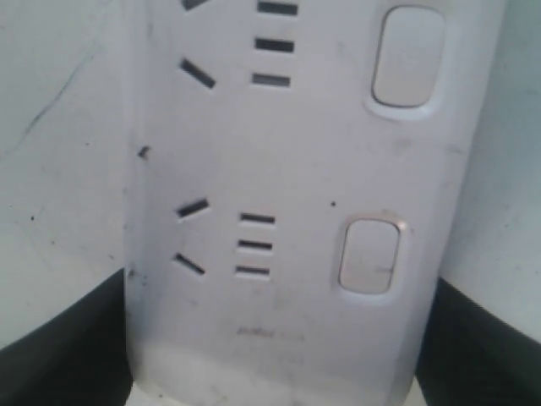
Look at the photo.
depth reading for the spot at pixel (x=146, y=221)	7.9 cm
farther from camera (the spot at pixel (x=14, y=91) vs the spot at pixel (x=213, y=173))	the spot at pixel (x=14, y=91)
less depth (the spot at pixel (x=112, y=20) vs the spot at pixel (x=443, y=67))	the spot at pixel (x=443, y=67)
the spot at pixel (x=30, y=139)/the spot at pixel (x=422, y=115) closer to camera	the spot at pixel (x=422, y=115)
